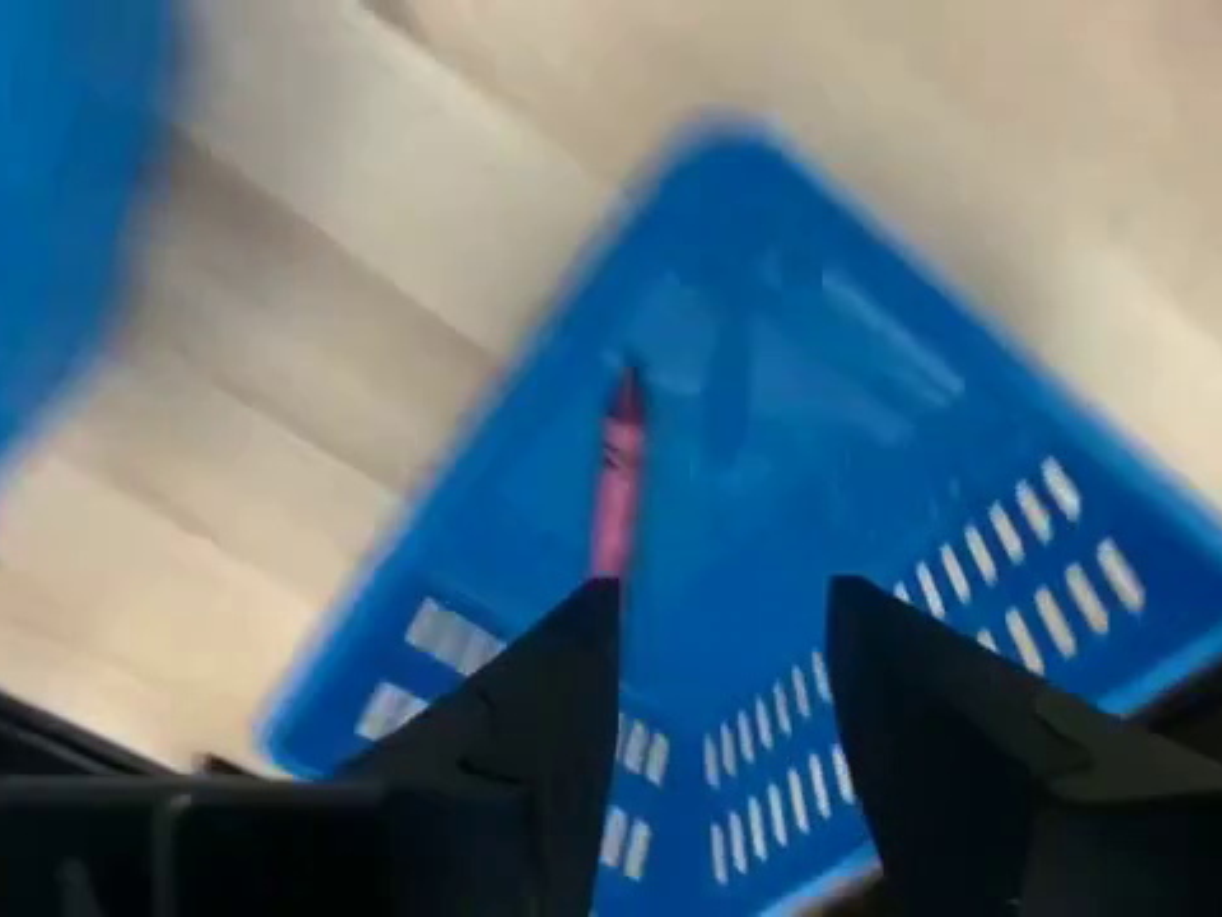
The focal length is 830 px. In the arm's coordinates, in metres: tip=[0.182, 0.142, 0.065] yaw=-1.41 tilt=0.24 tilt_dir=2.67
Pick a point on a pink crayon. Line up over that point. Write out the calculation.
Pink crayon: at (612, 497)
Where the gripper would land: (755, 367)
Error right in the image ≈ -0.030 m
Error up in the image ≈ -0.034 m
Image right, in the arm's axes = (cos(yaw), sin(yaw)) = (cos(-1.41), sin(-1.41)) = (0.160, -0.987)
Image up, in the arm's axes = (-sin(yaw), cos(yaw)) = (0.987, 0.160)
Move = error right · image right + error up · image up = -0.030 · (0.160, -0.987) + (-0.034) · (0.987, 0.160) = (-0.038, 0.024) m
Target = tip + move = (0.182, 0.142) + (-0.038, 0.024) = (0.144, 0.166) m
Length of the move = √((-0.038)² + 0.024²) = 0.045 m
Lined up before the move (within 0.02 m)? 0.045 ≥ 0.02, so no
